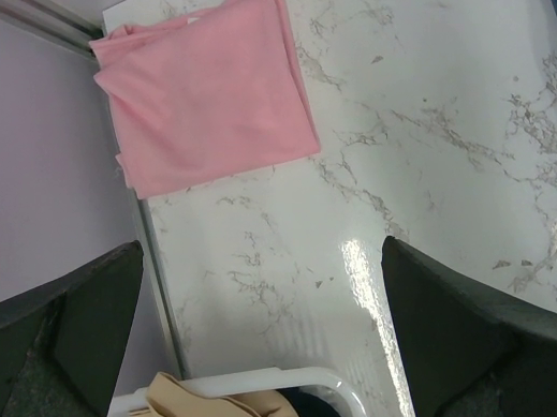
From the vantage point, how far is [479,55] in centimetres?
39.3

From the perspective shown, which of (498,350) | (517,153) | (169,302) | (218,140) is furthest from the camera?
(169,302)

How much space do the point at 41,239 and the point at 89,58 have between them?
259mm

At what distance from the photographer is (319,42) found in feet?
1.415

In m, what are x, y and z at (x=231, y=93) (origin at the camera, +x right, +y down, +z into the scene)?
(-0.049, -0.119, 0.431)

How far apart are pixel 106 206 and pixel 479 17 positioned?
0.445 metres

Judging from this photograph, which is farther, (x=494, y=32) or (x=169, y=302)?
(x=169, y=302)

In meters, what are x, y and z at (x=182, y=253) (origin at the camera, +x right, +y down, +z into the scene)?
(-0.110, 0.052, 0.481)

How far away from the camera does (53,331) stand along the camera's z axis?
0.086m

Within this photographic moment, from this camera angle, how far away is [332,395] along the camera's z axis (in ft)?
1.429

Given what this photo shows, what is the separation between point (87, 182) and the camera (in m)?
0.477

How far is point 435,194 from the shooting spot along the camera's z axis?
1.342 ft

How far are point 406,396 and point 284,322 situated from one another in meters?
0.139

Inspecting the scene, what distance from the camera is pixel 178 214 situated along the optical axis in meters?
0.481

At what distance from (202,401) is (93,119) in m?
0.357

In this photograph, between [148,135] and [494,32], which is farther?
[148,135]

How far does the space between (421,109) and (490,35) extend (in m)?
0.090

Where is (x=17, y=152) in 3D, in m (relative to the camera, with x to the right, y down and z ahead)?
(-0.252, -0.054, 0.394)

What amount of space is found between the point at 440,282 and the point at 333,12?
1.282 feet

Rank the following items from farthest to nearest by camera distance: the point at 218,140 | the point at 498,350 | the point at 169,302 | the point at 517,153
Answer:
the point at 169,302 → the point at 218,140 → the point at 517,153 → the point at 498,350

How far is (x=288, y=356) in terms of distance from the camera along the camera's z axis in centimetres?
45.4

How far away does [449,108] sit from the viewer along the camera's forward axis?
402mm

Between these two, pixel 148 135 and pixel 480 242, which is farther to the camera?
pixel 148 135
